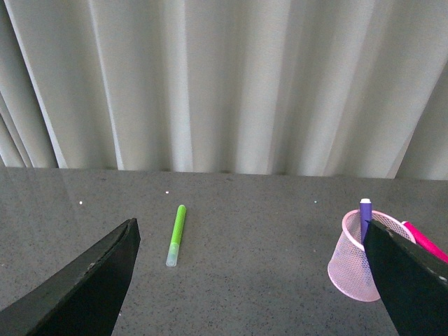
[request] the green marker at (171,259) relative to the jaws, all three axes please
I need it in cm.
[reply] 8.8 left, 26.2 down and 22.8 forward
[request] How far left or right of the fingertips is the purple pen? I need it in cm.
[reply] 19.1 right
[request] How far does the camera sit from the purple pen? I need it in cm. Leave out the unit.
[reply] 39.1
